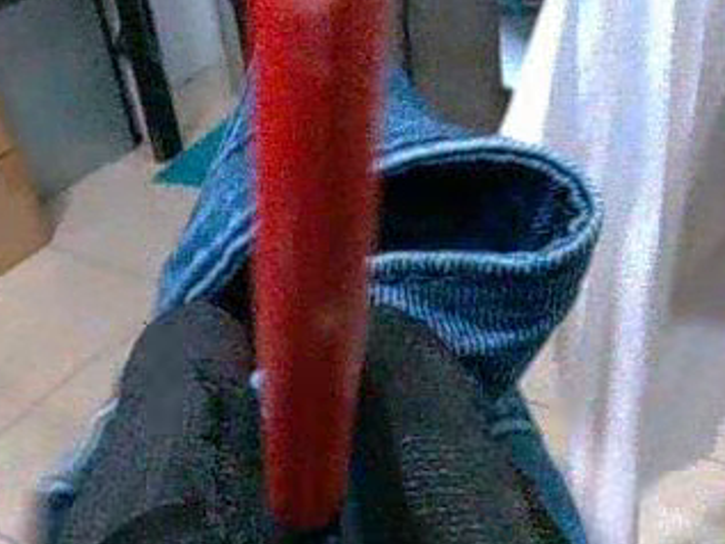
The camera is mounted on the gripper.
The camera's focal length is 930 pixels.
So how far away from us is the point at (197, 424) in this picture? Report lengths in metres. 0.067 metres
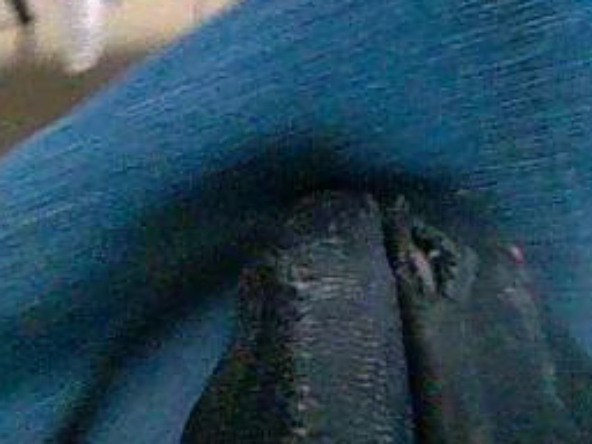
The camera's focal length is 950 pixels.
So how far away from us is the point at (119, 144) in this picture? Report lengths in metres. 0.088 metres
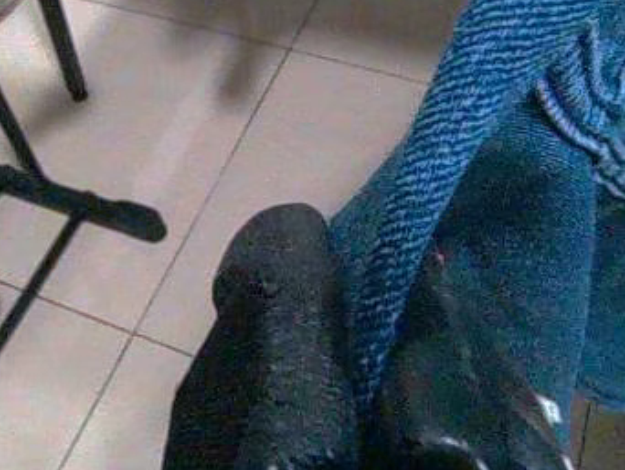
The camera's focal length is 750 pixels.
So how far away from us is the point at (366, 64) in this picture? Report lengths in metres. 1.164 metres
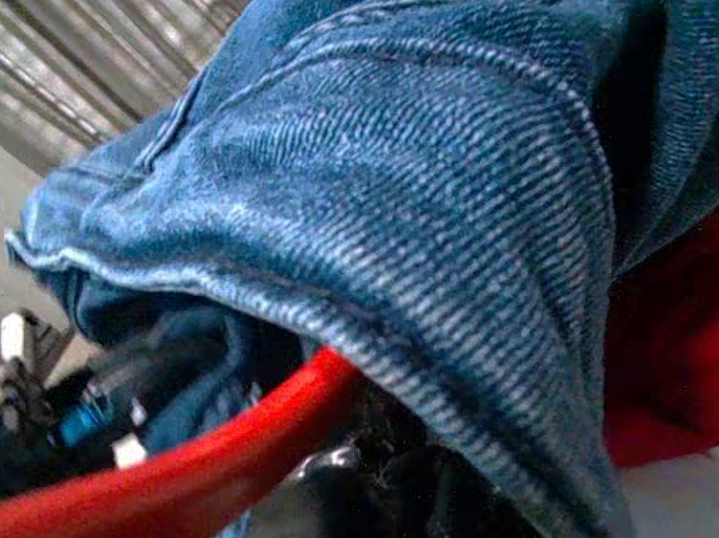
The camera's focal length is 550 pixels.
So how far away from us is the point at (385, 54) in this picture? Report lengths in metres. 0.067 metres
